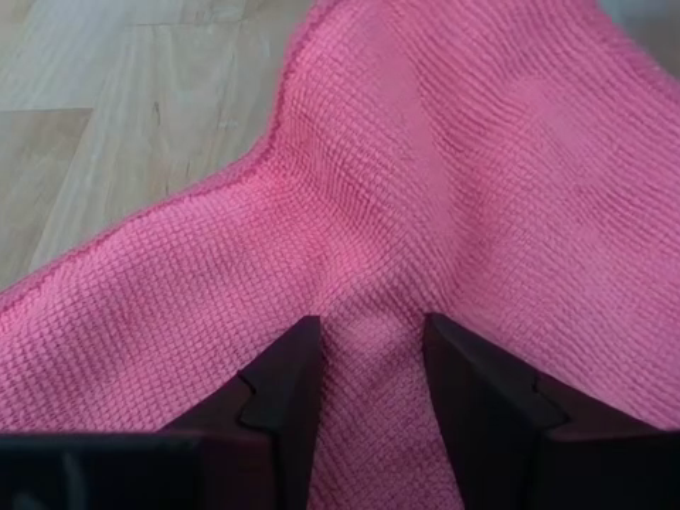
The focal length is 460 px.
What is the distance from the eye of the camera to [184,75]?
150mm

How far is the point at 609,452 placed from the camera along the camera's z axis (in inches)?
1.83

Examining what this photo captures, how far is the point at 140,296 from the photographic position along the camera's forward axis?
11.0 centimetres

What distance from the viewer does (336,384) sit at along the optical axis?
0.101 meters

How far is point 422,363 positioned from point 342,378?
0.063 feet

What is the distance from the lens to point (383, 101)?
0.391ft

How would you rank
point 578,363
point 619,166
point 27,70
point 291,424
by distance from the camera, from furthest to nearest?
point 27,70 → point 619,166 → point 578,363 → point 291,424

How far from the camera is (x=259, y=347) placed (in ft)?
0.348

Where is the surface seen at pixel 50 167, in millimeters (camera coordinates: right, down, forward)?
(-87, -26, 135)

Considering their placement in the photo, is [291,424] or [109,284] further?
[109,284]

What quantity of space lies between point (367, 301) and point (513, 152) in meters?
0.058

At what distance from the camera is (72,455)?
0.113 feet

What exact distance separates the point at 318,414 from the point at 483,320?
0.044 m

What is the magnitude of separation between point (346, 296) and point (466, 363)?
0.035 m

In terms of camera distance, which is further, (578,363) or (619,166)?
(619,166)

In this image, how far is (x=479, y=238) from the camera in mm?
116

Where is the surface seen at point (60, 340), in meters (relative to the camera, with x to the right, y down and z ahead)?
(-0.064, 0.020, 0.103)

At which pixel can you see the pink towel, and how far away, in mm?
(370, 329), 105 mm
